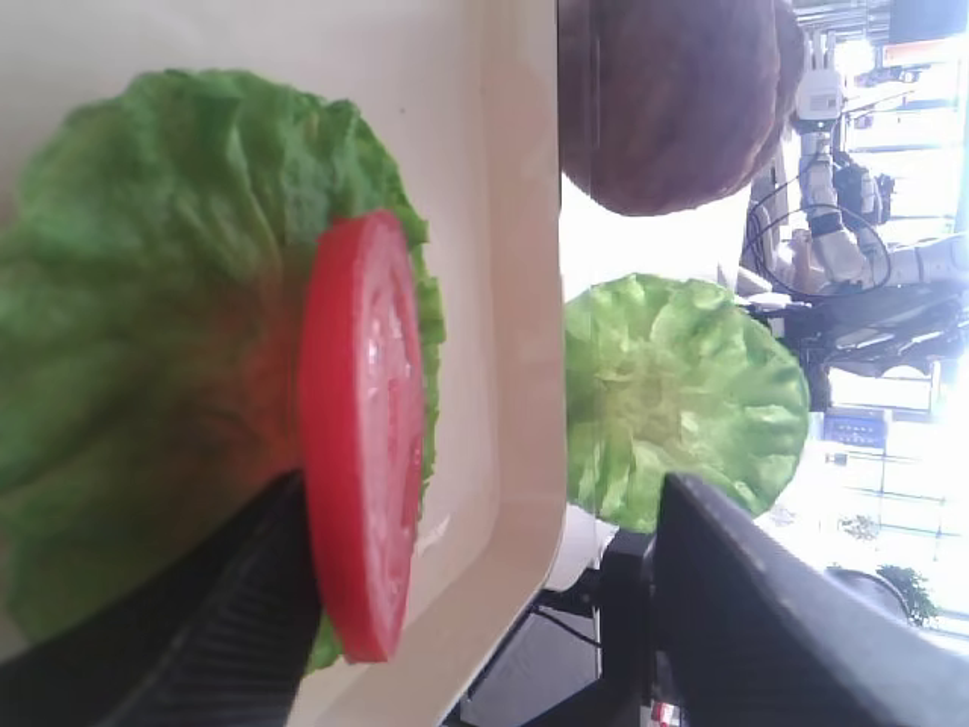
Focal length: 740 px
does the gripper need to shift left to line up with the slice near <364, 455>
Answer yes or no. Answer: Yes.
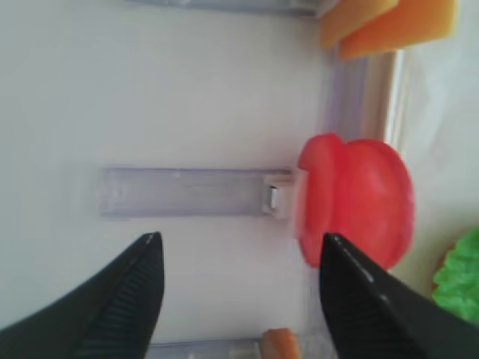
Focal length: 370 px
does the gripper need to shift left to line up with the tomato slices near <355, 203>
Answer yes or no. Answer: No.
